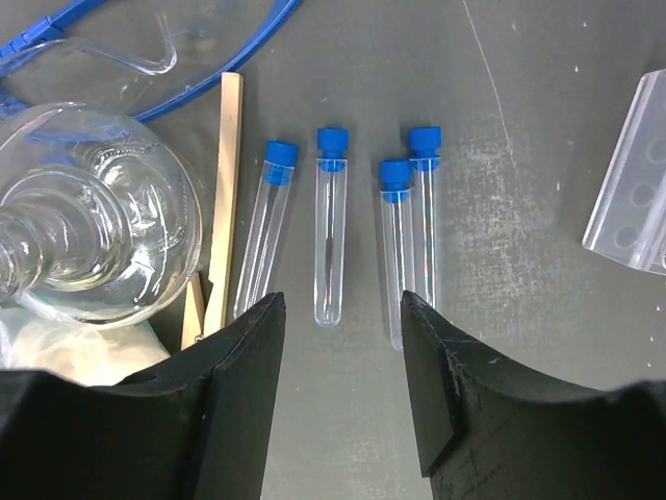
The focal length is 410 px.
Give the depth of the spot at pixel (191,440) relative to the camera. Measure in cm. About 6.3 centimeters.
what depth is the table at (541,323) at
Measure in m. Looks like 0.194 meters.
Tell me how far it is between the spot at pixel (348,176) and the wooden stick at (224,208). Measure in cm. 5.5 centimeters or so.
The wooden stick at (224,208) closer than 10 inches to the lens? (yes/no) yes
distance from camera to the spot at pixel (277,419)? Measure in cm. Estimated at 21.0 centimeters.
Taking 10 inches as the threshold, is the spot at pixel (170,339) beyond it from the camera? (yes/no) no
